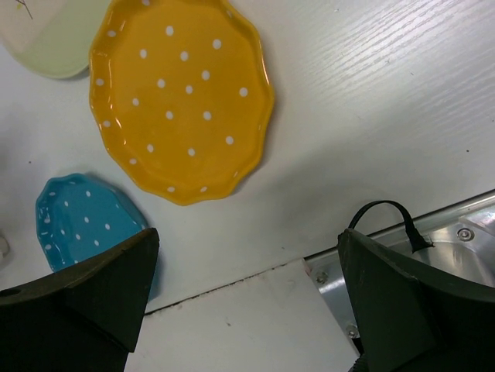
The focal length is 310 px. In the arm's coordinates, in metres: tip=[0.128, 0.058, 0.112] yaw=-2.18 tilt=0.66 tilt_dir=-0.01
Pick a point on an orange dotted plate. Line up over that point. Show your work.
Orange dotted plate: pixel (181, 91)
Going straight down, the gripper lands at: (308, 170)
Gap right in the image ≈ -0.118 m
Gap up in the image ≈ 0.064 m
Image right, in the arm's axes = (cos(yaw), sin(yaw)) = (cos(-2.18), sin(-2.18)) = (-0.572, -0.820)
Image up, in the arm's axes = (-sin(yaw), cos(yaw)) = (0.820, -0.572)
Move = gap right · image right + gap up · image up = -0.118 · (-0.572, -0.820) + 0.064 · (0.820, -0.572) = (0.120, 0.060) m
New position = tip + move = (0.128, 0.058) + (0.120, 0.060) = (0.248, 0.118) m
Length of the move = √(0.120² + 0.060²) = 0.134 m
Lined up before the move (within 0.02 m)? 0.134 ≥ 0.02, so no
